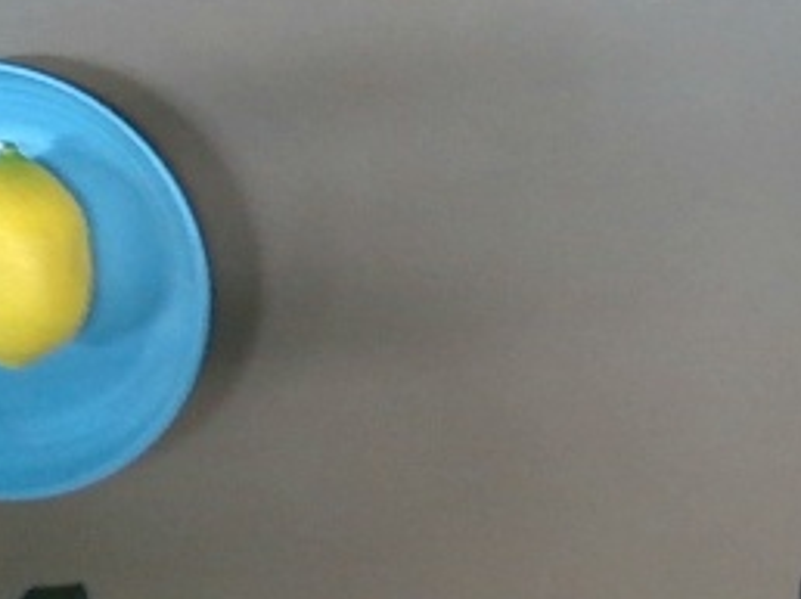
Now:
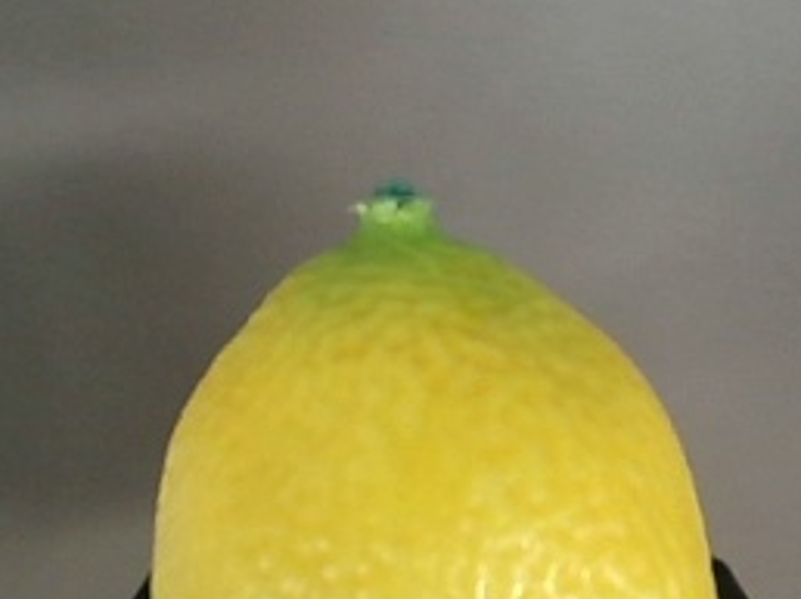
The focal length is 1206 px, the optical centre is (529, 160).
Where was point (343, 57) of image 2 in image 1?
out of view
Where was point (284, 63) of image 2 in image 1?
out of view
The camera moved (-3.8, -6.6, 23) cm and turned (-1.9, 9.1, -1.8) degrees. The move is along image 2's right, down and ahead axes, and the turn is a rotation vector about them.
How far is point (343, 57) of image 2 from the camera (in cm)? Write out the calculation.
In image 1: out of view, so can't triangulate
Estimated depth ~ 27.5 cm
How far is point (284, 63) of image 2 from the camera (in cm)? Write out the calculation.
In image 1: out of view, so can't triangulate
Estimated depth ~ 27.4 cm
